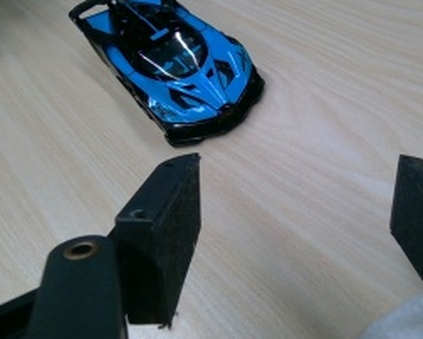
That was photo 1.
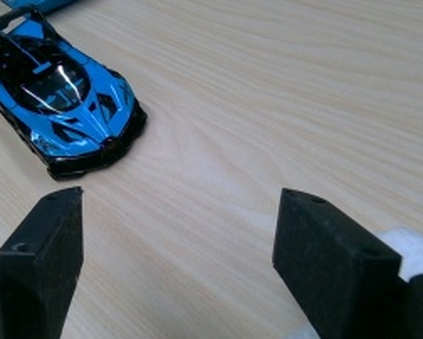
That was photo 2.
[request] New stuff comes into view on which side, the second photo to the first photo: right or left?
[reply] Left
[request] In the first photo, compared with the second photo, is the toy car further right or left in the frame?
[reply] Right
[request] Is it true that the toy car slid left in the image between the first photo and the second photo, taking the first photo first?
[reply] Yes
